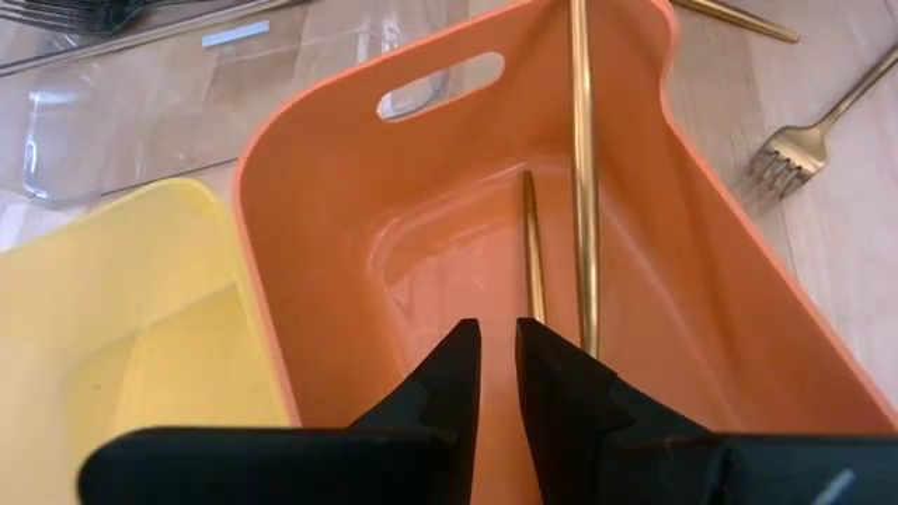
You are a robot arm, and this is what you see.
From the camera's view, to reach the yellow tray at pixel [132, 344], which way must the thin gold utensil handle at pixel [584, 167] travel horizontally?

left

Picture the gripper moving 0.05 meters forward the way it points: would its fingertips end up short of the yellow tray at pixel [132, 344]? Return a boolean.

true

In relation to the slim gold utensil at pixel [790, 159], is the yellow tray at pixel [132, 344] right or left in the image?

left

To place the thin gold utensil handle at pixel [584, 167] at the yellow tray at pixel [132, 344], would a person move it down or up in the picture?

down

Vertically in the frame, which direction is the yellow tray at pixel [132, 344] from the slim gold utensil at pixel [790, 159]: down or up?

down

